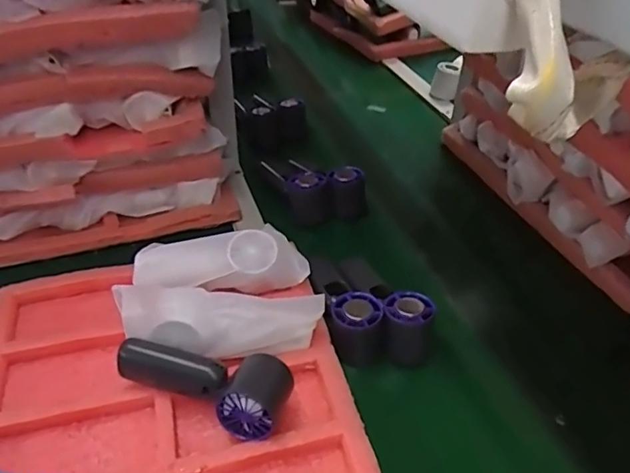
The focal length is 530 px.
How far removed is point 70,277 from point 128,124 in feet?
0.635

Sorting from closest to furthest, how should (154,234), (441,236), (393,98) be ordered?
(154,234) < (441,236) < (393,98)

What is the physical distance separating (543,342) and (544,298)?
0.064 metres

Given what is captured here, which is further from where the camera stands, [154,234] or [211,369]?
[154,234]

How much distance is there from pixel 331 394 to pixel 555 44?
406 mm

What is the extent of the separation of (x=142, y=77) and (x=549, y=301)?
620mm

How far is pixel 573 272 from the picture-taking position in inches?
28.81

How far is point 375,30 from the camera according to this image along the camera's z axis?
4.054 feet

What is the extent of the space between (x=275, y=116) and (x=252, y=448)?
0.625 meters

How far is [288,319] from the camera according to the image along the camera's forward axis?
509 mm

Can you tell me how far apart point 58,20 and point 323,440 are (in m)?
0.468

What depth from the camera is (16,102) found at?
0.559 meters

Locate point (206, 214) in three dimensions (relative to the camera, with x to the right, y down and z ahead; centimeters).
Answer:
(-14.4, -2.9, 70.3)

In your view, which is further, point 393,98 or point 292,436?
point 393,98

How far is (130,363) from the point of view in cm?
47.5

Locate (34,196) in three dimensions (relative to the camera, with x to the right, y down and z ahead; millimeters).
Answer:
(-332, -47, 625)

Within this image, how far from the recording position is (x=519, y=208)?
0.755 meters

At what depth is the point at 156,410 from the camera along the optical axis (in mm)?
480

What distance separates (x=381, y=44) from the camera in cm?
126.6

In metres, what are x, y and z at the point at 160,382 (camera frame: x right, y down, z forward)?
(-0.140, 0.132, 0.477)

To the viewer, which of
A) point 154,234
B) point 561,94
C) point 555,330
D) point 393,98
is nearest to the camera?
point 561,94

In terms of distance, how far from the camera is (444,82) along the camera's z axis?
1.051 metres

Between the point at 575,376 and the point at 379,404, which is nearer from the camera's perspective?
the point at 379,404
